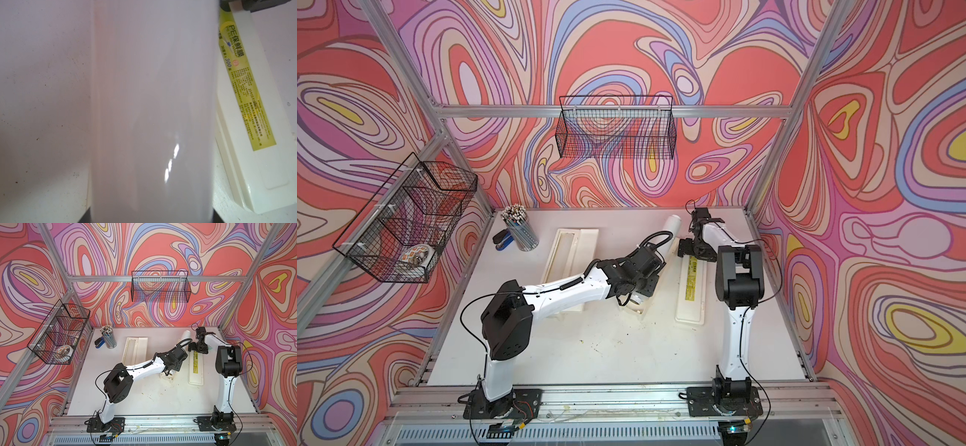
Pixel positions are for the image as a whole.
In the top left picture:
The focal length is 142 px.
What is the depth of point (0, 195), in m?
0.181
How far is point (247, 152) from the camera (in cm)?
16.5
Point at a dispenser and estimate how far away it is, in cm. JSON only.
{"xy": [251, 103], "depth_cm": 16.9}
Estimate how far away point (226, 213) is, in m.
0.190
